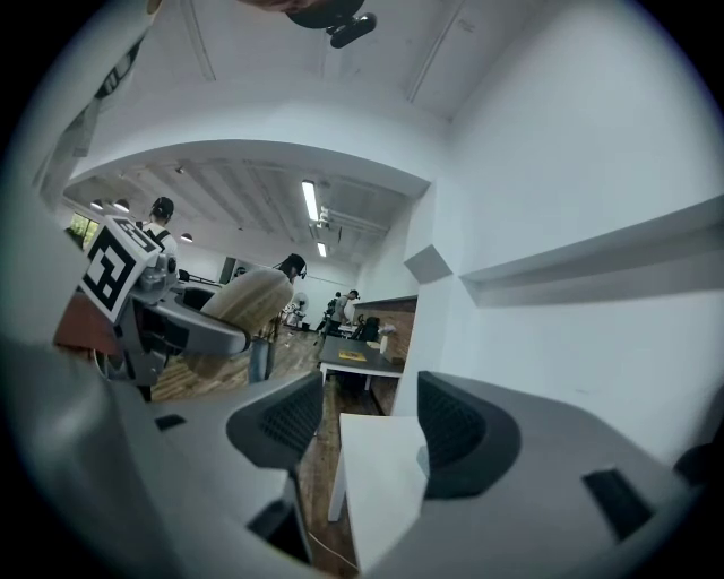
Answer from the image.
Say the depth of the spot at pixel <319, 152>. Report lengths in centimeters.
94

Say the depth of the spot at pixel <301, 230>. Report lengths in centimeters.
468

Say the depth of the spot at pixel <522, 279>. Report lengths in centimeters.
60

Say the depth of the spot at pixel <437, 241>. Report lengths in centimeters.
88

